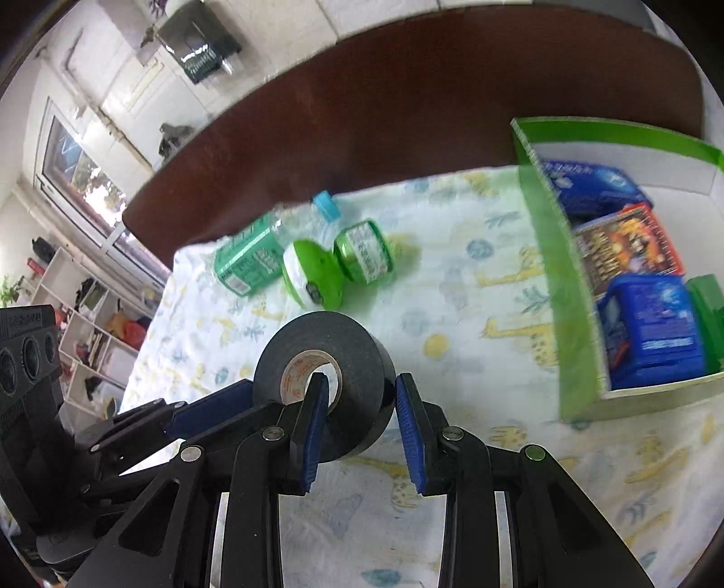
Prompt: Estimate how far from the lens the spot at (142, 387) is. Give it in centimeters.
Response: approximately 29.8 cm

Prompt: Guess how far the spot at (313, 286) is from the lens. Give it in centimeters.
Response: approximately 17.5 cm

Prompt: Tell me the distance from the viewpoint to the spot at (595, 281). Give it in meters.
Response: approximately 0.111 m

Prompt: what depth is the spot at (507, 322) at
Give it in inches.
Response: approximately 5.9 in

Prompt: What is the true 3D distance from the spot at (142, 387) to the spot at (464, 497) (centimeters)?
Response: approximately 42.4 cm

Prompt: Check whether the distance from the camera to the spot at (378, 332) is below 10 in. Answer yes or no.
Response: yes

